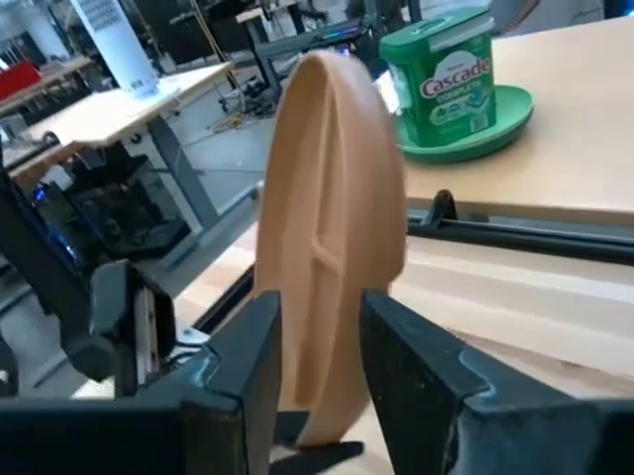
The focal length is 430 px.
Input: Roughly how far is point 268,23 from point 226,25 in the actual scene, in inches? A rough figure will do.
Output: It's about 17 inches.
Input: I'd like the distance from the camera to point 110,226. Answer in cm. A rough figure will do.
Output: Close to 250 centimeters.
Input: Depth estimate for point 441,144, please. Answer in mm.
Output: Roughly 778 millimeters.
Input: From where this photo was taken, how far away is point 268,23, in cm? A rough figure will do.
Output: 371 centimeters, roughly.
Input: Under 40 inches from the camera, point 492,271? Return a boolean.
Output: True
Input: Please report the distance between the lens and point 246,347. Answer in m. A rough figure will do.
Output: The depth is 0.07 meters.
